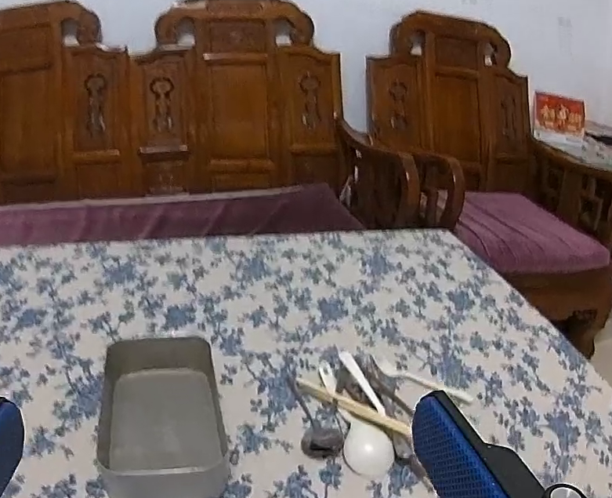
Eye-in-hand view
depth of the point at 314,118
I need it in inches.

It's about 62.3 in away.

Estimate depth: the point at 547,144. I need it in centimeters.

Somewhere near 169.9 cm.

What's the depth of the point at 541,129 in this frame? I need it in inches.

Looks like 70.2 in.

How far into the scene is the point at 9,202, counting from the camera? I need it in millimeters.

The depth is 1380 mm.

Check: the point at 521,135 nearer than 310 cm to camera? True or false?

true

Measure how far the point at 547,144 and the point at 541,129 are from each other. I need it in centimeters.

That's roughly 12.1 cm.

